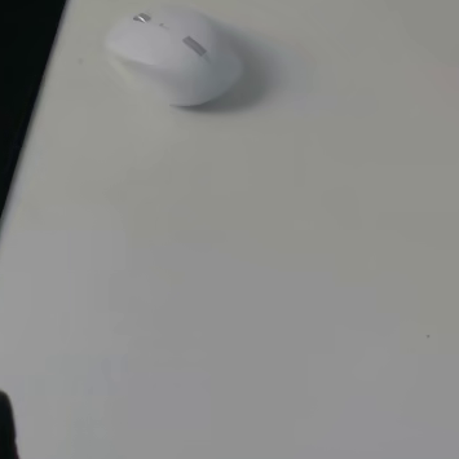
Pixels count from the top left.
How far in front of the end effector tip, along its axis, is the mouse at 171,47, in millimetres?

around 387 mm

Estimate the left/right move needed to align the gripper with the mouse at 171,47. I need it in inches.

2.6 in left

